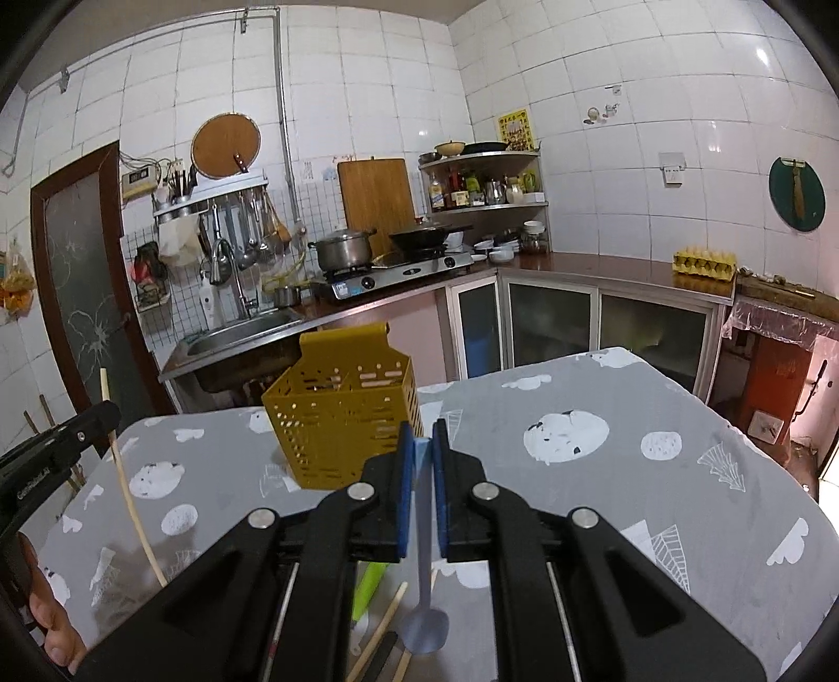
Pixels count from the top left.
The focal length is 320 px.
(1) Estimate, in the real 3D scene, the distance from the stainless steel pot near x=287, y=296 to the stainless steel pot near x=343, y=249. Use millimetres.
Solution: 372 mm
